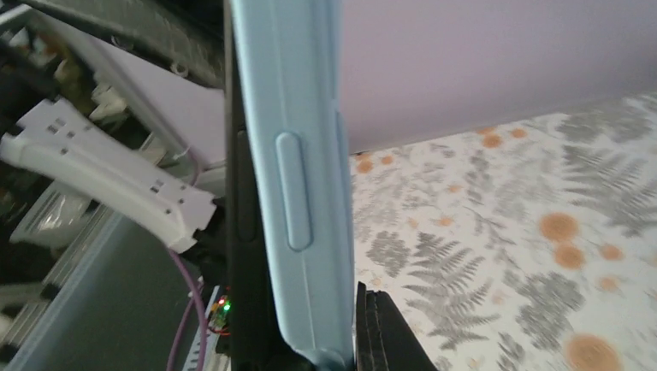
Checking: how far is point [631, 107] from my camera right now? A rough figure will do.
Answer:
Measured from the camera, point [631, 107] is 48 centimetres away.
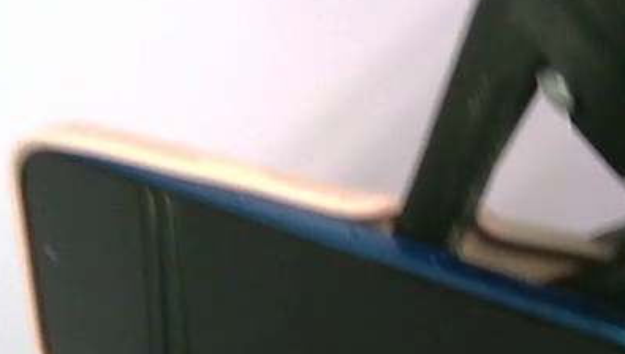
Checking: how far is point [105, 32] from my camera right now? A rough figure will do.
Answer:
Measured from the camera, point [105, 32] is 36 centimetres away.
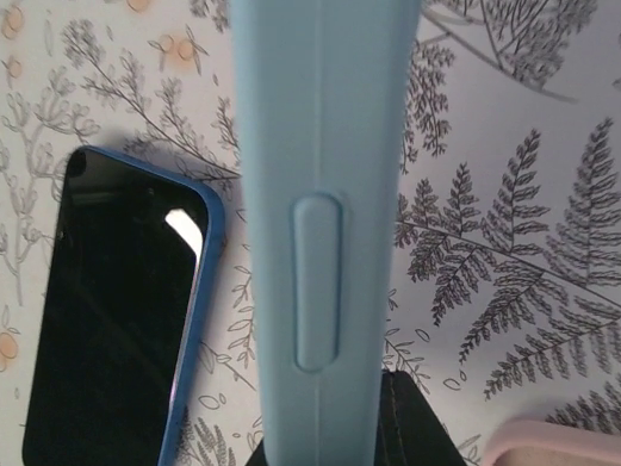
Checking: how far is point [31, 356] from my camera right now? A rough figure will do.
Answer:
Measured from the camera, point [31, 356] is 23 centimetres away.
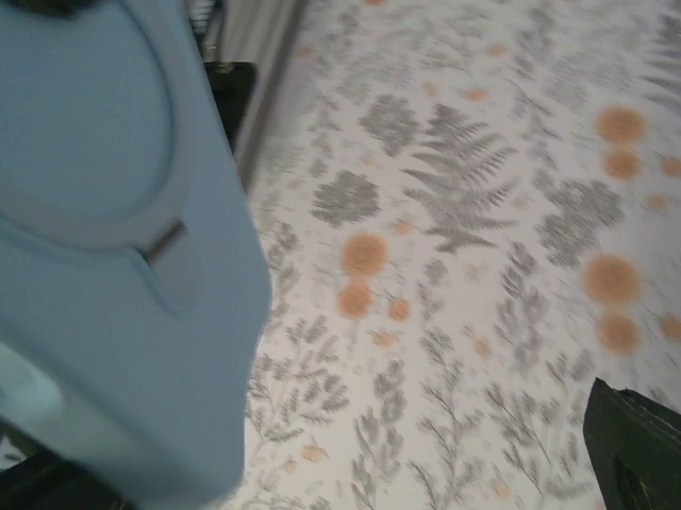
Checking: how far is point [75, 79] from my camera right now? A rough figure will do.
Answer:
Measured from the camera, point [75, 79] is 8 centimetres away.
